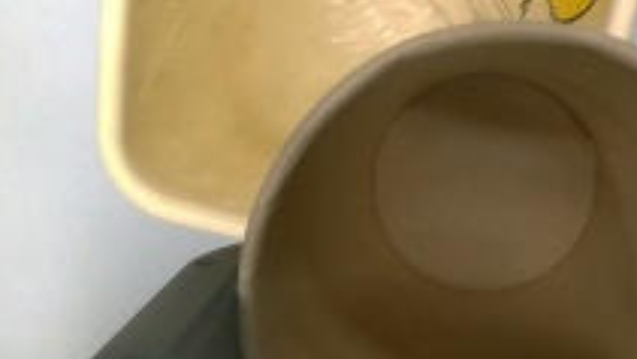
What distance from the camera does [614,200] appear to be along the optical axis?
0.423ft

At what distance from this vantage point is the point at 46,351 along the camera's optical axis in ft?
1.36

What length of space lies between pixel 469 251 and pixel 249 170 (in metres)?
0.14

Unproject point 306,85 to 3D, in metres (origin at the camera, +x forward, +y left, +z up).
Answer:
(0.343, 0.004, 0.047)

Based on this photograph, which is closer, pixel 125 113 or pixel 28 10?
pixel 125 113

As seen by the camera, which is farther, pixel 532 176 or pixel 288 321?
pixel 532 176

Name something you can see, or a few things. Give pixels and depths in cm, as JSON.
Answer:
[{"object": "bin", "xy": [125, 61], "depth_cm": 21.3}, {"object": "tan paper cup", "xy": [511, 288], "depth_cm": 15.5}]

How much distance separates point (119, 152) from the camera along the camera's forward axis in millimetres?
220

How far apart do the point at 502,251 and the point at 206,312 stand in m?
0.10

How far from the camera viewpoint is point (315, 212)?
9.9cm

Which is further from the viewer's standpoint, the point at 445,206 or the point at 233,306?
the point at 445,206

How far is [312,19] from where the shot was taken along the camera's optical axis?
0.34 meters

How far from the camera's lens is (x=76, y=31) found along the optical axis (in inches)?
14.60

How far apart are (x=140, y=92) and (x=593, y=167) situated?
14.8 cm

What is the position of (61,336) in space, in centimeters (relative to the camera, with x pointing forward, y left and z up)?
(40.9, 14.7, -9.3)

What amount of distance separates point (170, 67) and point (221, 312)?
0.19 metres

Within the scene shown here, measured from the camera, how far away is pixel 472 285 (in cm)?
15.8

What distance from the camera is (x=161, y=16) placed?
0.774ft
